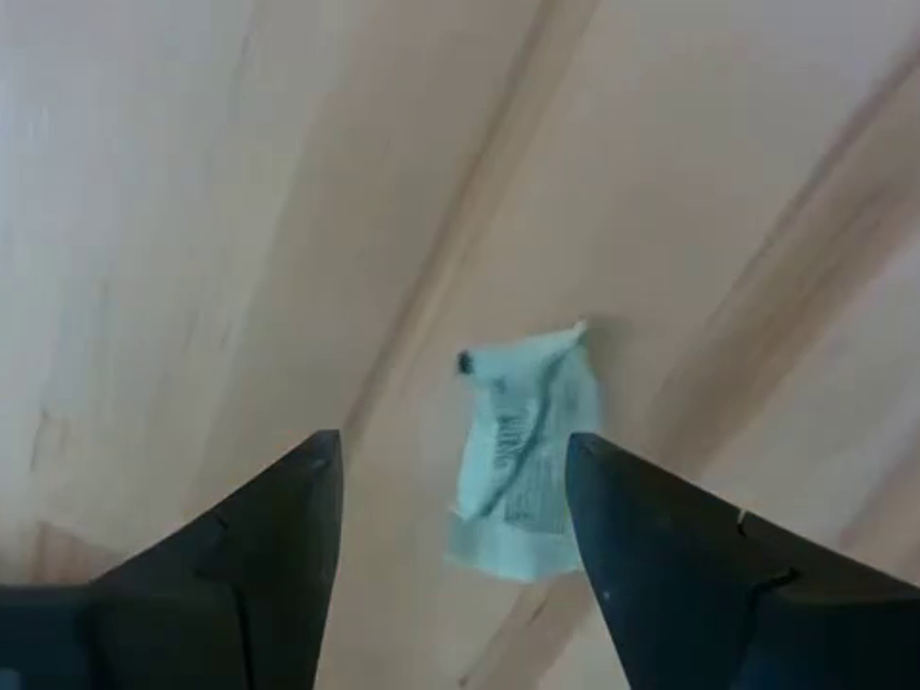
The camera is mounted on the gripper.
**Question:** Check: the lone pale green-and-white paper sachet seen at (520,472) lies to the left of the end effector? Return a boolean.
**Answer:** False

**Question:** gripper pushed 0.44 inches where it points... still short of the lone pale green-and-white paper sachet seen at (520,472)? Return a boolean.
**Answer:** True

**Question:** What is the vertical displacement of the lone pale green-and-white paper sachet seen at (520,472) from the gripper axis in the gripper's own frame (inches)? Answer in a sentence.
**Answer:** Nudge it 0.6 inches down.

